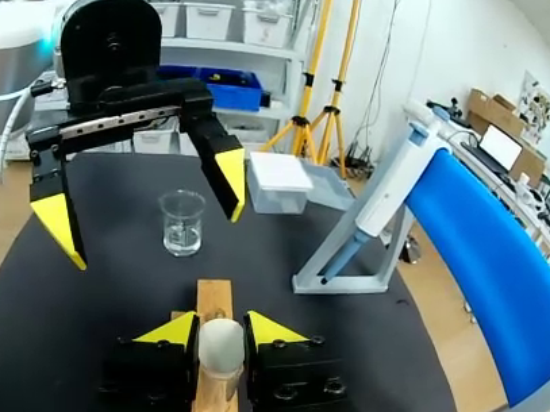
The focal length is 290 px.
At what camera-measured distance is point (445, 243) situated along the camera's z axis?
0.21 metres

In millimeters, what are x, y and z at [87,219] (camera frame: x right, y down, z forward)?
(-329, 23, 425)

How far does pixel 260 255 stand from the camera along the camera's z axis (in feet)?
1.49

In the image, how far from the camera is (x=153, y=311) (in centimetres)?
32.8

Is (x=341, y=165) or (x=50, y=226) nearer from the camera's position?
(x=50, y=226)

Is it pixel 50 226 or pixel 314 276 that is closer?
pixel 50 226

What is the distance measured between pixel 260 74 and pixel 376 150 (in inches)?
54.02

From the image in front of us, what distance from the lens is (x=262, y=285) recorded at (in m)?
0.41

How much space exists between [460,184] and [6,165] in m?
2.77

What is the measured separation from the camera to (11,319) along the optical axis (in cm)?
23.5

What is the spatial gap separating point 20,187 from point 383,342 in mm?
2270

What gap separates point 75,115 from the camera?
5.91 inches

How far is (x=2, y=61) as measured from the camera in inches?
6.27

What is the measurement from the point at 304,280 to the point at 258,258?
8.8 centimetres

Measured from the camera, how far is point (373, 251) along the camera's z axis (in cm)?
51.9

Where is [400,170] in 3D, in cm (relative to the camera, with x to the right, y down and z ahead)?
(11.9, -3.3, 24.8)

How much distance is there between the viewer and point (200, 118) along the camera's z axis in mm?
184

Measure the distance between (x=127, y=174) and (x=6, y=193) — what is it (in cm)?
175.4

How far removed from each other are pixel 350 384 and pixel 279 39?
5.741 feet

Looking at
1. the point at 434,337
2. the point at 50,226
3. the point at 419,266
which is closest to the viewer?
the point at 50,226

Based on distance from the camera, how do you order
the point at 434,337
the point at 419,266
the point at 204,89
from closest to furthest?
the point at 204,89 < the point at 434,337 < the point at 419,266

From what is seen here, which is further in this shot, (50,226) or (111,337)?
(111,337)

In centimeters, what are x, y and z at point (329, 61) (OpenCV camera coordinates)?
(48.6, -117.7, 211.6)
